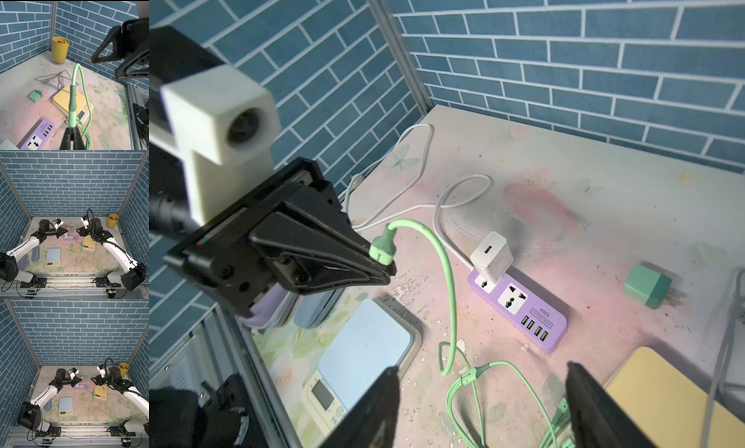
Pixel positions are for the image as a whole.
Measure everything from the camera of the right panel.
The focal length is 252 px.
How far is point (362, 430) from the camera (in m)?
0.066
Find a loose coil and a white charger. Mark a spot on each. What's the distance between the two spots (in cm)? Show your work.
Loose coil: at (469, 376), depth ≈ 36.0 cm
White charger: at (493, 255), depth ≈ 35.8 cm
Gap across the image ≈ 16.4 cm
Depth gap = 36.0 − 35.8 = 0.2 cm
Distance = √(gap across the image² + depth gap²) = √(16.4² + 0.2²) = 16.4 cm
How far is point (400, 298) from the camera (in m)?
0.463
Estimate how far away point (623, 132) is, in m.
0.500
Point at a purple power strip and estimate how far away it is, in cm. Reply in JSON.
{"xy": [517, 306], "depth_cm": 36.8}
